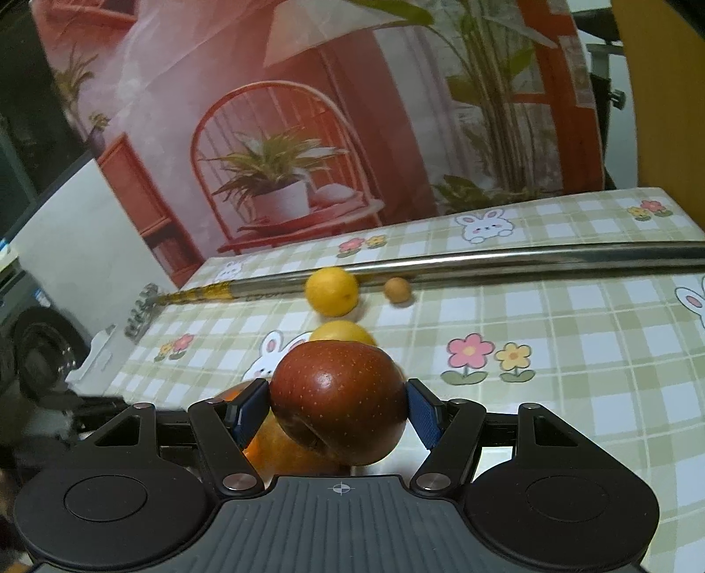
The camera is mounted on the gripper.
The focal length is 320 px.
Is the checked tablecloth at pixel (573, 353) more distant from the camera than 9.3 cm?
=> yes
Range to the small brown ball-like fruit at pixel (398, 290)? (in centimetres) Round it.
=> 33 cm
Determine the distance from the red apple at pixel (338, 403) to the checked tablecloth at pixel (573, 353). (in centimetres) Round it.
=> 21 cm
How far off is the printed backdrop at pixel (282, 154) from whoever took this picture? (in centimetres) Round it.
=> 64 cm
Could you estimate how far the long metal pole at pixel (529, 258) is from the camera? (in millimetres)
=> 278 mm
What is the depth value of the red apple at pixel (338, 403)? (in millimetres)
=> 110 mm
